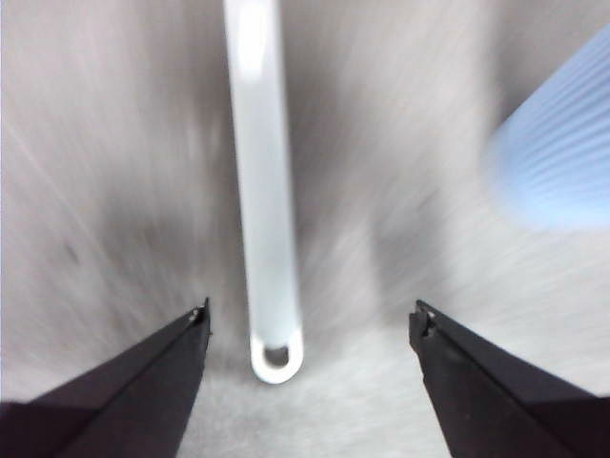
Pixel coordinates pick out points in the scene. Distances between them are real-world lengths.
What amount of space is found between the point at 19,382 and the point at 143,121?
0.349 feet

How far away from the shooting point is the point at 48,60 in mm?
168

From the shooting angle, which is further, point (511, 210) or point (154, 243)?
point (511, 210)

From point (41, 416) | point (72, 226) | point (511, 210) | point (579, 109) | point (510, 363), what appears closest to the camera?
point (41, 416)

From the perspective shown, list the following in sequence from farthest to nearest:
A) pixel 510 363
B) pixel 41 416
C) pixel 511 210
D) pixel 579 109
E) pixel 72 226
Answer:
pixel 511 210 > pixel 72 226 > pixel 579 109 > pixel 510 363 > pixel 41 416

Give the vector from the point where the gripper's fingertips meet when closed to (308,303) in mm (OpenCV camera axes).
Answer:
(-1, 3, 42)

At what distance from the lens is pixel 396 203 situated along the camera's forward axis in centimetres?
18.4

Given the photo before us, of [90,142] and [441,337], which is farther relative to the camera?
[90,142]

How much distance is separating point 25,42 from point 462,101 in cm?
17.9

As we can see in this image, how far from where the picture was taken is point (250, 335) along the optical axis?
0.17 meters

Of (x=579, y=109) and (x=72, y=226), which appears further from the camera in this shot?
(x=72, y=226)

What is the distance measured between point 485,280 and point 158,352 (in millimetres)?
141

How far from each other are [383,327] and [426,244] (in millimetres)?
40

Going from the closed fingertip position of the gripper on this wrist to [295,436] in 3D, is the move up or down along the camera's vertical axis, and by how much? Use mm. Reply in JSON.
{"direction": "down", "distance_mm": 54}

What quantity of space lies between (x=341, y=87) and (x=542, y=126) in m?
0.08

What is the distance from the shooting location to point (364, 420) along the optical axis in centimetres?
17.4

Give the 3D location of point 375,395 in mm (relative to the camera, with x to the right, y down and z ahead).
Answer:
(25, 67, 175)

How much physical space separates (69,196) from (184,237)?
0.148 feet

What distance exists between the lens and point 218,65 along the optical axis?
0.580 ft

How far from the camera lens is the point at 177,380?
0.344 ft

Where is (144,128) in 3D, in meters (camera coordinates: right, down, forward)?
(-0.066, -0.040, 0.171)

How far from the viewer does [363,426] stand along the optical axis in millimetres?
173

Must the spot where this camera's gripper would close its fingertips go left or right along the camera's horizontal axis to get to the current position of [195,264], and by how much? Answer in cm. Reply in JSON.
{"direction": "left", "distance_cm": 4.5}

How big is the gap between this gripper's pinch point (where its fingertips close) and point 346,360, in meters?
0.05

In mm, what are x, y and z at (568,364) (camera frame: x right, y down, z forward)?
(112, 59, 189)

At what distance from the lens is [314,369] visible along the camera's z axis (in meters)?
0.17

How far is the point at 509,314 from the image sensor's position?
0.613 feet
